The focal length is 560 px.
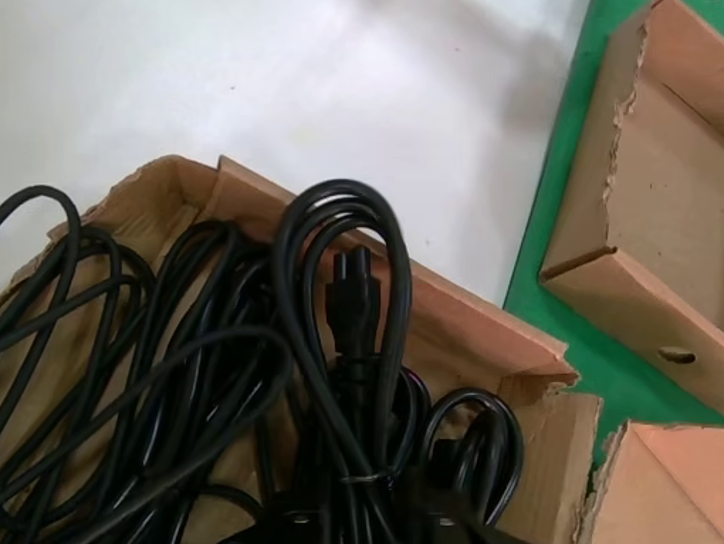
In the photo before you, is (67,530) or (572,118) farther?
(572,118)

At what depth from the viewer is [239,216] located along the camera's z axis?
244 mm

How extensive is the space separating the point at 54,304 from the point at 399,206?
0.617 feet

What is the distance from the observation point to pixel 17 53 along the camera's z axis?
0.850 ft

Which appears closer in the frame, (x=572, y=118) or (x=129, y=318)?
(x=129, y=318)

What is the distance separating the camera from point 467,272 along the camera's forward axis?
0.323 meters

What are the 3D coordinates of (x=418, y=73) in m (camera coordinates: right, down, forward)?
(0.037, -0.130, 0.369)

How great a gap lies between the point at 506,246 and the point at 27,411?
0.864 feet

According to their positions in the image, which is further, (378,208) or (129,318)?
(129,318)

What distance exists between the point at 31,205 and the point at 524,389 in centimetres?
24.4

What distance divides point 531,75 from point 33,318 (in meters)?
0.370

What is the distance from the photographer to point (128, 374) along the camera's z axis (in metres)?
0.222

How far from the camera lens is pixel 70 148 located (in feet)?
0.830

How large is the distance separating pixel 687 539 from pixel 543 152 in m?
0.247

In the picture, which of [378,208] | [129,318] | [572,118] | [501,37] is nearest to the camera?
[378,208]

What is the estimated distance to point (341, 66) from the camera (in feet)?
1.128

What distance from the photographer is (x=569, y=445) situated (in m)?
0.257

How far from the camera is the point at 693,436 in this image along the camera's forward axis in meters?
0.259

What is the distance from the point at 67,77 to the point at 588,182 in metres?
0.286

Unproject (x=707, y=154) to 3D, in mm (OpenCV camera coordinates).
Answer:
(274, -93, 444)

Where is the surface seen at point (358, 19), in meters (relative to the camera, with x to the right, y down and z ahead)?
(-0.002, -0.165, 0.366)

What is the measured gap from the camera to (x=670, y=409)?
327 millimetres

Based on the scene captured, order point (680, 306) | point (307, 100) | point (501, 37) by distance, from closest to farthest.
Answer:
point (680, 306) → point (307, 100) → point (501, 37)
